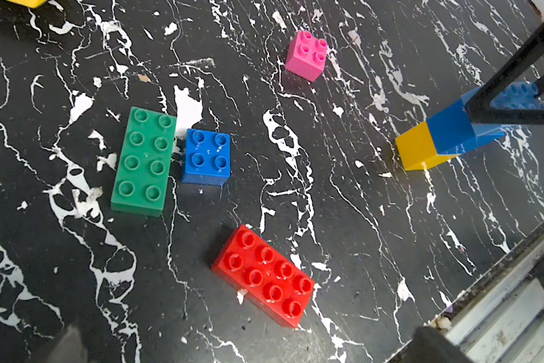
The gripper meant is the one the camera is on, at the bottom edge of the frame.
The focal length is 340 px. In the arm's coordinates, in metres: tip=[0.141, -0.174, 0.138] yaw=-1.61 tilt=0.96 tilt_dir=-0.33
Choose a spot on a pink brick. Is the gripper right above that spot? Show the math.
Pink brick: at (306, 54)
Going straight down, the gripper lands at: (168, 333)
Offset right in the image ≈ 0.096 m
Offset up in the image ≈ 0.207 m
Image right, in the arm's axes = (cos(yaw), sin(yaw)) = (cos(-1.61), sin(-1.61)) = (-0.039, -0.999)
Image up, in the arm's axes = (-sin(yaw), cos(yaw)) = (0.999, -0.039)
Move = offset right * image right + offset up * image up = 0.096 * (-0.039, -0.999) + 0.207 * (0.999, -0.039) = (0.203, -0.104) m
Target = tip + move = (0.141, -0.174) + (0.203, -0.104) = (0.344, -0.278) m
Distance to move = sqrt(0.203^2 + (-0.104)^2) = 0.228 m
Lined up (within 0.02 m)? 0.228 >= 0.02, so no
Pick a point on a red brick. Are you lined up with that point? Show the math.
Red brick: at (263, 275)
Going straight down, the gripper lands at: (168, 333)
Offset right in the image ≈ 0.054 m
Offset up in the image ≈ 0.031 m
Image right, in the arm's axes = (cos(yaw), sin(yaw)) = (cos(-1.61), sin(-1.61)) = (-0.039, -0.999)
Image up, in the arm's axes = (-sin(yaw), cos(yaw)) = (0.999, -0.039)
Move = offset right * image right + offset up * image up = 0.054 * (-0.039, -0.999) + 0.031 * (0.999, -0.039) = (0.029, -0.055) m
Target = tip + move = (0.141, -0.174) + (0.029, -0.055) = (0.170, -0.229) m
Distance to move = sqrt(0.029^2 + (-0.055)^2) = 0.062 m
Lined up (within 0.02 m)? 0.062 >= 0.02, so no
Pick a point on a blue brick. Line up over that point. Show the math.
Blue brick: at (206, 155)
Going straight down, the gripper lands at: (168, 333)
Offset right in the image ≈ 0.012 m
Offset up in the image ≈ 0.104 m
Image right, in the arm's axes = (cos(yaw), sin(yaw)) = (cos(-1.61), sin(-1.61)) = (-0.039, -0.999)
Image up, in the arm's axes = (-sin(yaw), cos(yaw)) = (0.999, -0.039)
Move = offset right * image right + offset up * image up = 0.012 * (-0.039, -0.999) + 0.104 * (0.999, -0.039) = (0.103, -0.016) m
Target = tip + move = (0.141, -0.174) + (0.103, -0.016) = (0.244, -0.190) m
Distance to move = sqrt(0.103^2 + (-0.016)^2) = 0.104 m
Lined up to begin with (within 0.02 m)? 0.104 >= 0.02, so no
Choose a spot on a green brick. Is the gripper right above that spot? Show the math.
Green brick: at (144, 160)
Going straight down, the gripper lands at: (168, 333)
Offset right in the image ≈ -0.028 m
Offset up in the image ≈ 0.094 m
Image right, in the arm's axes = (cos(yaw), sin(yaw)) = (cos(-1.61), sin(-1.61)) = (-0.039, -0.999)
Image up, in the arm's axes = (-sin(yaw), cos(yaw)) = (0.999, -0.039)
Move = offset right * image right + offset up * image up = -0.028 * (-0.039, -0.999) + 0.094 * (0.999, -0.039) = (0.095, 0.024) m
Target = tip + move = (0.141, -0.174) + (0.095, 0.024) = (0.236, -0.150) m
Distance to move = sqrt(0.095^2 + 0.024^2) = 0.098 m
Lined up (within 0.02 m)? 0.098 >= 0.02, so no
